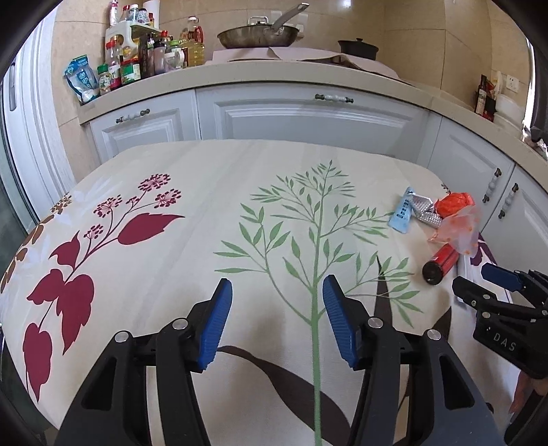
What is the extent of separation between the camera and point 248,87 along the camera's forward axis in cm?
46.5

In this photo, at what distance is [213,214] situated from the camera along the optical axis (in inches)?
8.61

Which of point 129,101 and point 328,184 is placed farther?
point 129,101

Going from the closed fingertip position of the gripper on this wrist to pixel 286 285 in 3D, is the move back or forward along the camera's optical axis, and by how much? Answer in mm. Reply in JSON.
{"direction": "forward", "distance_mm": 27}

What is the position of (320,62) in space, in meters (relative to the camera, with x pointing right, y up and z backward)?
(0.129, 0.494, -0.463)

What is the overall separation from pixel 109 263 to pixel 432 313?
0.304 metres

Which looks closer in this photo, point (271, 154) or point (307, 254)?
point (307, 254)

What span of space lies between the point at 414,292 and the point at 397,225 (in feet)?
0.279

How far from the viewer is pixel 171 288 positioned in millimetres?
150

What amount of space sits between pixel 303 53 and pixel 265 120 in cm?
26.2

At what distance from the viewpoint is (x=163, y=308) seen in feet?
0.445

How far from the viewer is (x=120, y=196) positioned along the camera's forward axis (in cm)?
25.3

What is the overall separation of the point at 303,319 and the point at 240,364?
5.3cm

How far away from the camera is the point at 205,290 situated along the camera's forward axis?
0.151m

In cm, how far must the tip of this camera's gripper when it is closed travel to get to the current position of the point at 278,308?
2.4

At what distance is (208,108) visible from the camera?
492 mm

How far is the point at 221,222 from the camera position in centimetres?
20.9

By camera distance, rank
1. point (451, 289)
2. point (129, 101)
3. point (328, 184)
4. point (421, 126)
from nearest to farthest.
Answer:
point (451, 289) < point (328, 184) < point (129, 101) < point (421, 126)

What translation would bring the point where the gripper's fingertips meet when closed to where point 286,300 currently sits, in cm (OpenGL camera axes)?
(0.7, -1.6, -1.7)

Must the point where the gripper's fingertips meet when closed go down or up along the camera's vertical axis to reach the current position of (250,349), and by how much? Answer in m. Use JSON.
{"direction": "down", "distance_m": 0.041}

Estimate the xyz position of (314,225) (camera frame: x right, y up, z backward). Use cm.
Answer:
(3.8, 0.5, -20.9)

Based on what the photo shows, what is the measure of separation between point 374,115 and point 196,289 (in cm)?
69.1

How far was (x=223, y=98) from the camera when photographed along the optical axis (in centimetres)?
47.8

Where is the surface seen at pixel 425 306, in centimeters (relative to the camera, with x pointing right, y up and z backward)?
(12.6, -6.4, -13.7)

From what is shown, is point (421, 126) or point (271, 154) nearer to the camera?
point (271, 154)

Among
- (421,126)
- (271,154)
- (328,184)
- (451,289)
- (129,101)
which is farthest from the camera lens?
(421,126)

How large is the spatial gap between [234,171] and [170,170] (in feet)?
0.373
